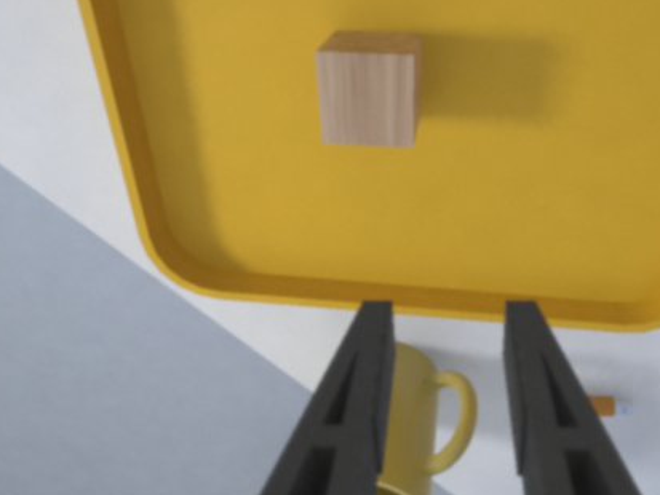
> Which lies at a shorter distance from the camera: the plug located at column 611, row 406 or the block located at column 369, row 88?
the block
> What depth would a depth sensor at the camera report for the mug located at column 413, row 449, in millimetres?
310 millimeters
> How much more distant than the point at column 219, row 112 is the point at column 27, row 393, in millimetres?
1569 millimeters
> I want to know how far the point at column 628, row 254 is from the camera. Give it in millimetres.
291 millimeters
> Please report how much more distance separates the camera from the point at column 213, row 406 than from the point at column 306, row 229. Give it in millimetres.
1409 millimeters
